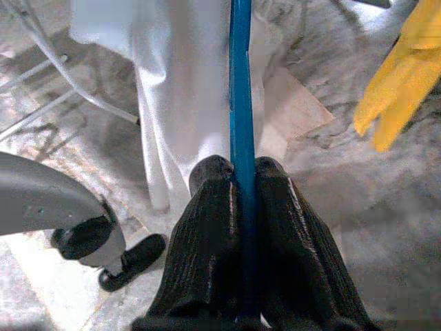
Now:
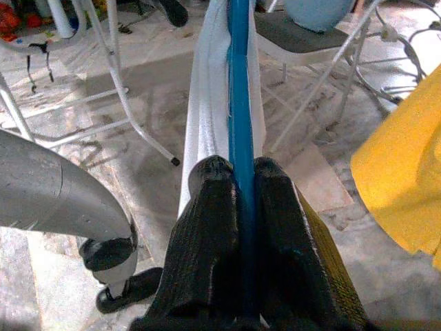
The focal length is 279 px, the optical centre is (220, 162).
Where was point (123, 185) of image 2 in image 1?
[93, 162]
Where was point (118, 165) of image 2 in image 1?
[82, 142]
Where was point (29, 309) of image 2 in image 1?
[35, 309]
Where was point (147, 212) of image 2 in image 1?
[126, 183]
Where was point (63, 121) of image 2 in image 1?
[4, 110]
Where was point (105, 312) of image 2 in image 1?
[112, 290]
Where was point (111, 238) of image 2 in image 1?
[81, 221]
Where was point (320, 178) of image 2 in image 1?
[296, 101]
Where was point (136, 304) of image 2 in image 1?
[141, 274]
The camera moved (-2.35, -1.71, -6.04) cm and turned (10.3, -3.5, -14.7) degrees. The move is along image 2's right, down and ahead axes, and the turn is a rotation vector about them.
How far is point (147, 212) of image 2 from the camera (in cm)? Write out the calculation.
In image 1: (126, 183)
Lens distortion: small
With the camera's turn undone = (126, 183) rotated by (-10.3, 3.5, 14.7) degrees = (134, 210)
Parallax in x = 134 - 147 = -13 px
Pixels from centre = 134 - 220 = -86 px
Depth = (focal length · move right - pixels from centre · move ahead) / parallax = (279 · (-2.35) - (-86) · (-6.04)) / (-13) = (-655.65 - 519.44) / (-13) = -1175.09 / (-13) = 90.4 cm
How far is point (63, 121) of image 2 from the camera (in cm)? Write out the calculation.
In image 1: (4, 110)
Lens distortion: small
With the camera's turn undone = (4, 110) rotated by (-10.3, 3.5, 14.7) degrees = (49, 114)
Parallax in x = 49 - 63 = -14 px
Pixels from centre = 49 - 220 = -171 px
Depth = (focal length · move right - pixels from centre · move ahead) / parallax = (279 · (-2.35) - (-171) · (-6.04)) / (-14) = (-655.65 - 1032.84) / (-14) = -1688.49 / (-14) = 120.6 cm
